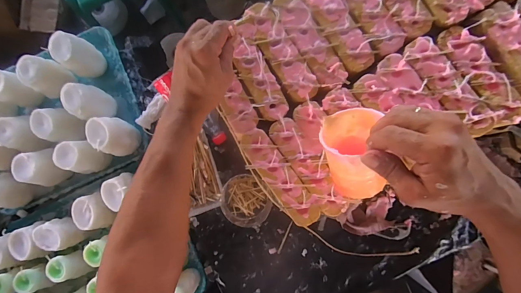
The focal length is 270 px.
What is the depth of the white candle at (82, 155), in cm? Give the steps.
Opposite edges: (54, 149), (109, 164)
True size ≈ 13.2 cm
Size in the image = sqrt((109 - 54)^2 + (164 - 149)^2) = 57 px
Depth = focal length * true size / size in the image = 270 * 13.2 / 57 = 62.5 cm
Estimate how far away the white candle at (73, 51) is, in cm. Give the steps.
Opposite edges: (50, 37), (104, 73)
True size ≈ 15.2 cm
Size in the image = sqrt((104 - 50)^2 + (73 - 37)^2) = 65 px
Depth = focal length * true size / size in the image = 270 * 15.2 / 65 = 63.1 cm
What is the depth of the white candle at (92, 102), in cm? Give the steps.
Opposite edges: (59, 97), (117, 109)
True size ≈ 13.5 cm
Size in the image = sqrt((117 - 59)^2 + (109 - 97)^2) = 59 px
Depth = focal length * true size / size in the image = 270 * 13.5 / 59 = 61.8 cm
